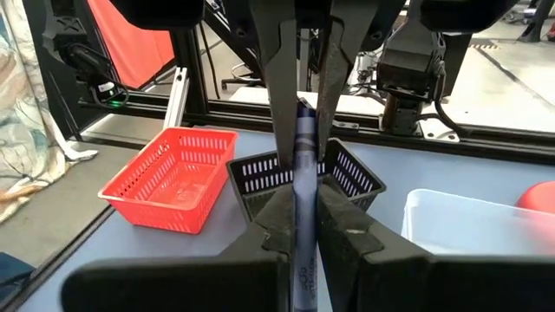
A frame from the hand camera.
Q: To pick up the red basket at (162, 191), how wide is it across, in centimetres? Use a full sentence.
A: The estimated width of the red basket at (162, 191) is 12.0 centimetres.
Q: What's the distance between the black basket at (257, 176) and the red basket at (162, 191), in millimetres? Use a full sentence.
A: Measured in 3D, the distance from the black basket at (257, 176) to the red basket at (162, 191) is 136 millimetres.
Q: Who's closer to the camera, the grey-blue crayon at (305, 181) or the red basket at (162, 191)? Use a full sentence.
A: Between the grey-blue crayon at (305, 181) and the red basket at (162, 191), the one more in the foreground is the grey-blue crayon.
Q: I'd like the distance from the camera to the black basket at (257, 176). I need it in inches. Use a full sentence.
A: From the viewpoint of this photo, the black basket at (257, 176) is 14.4 inches away.
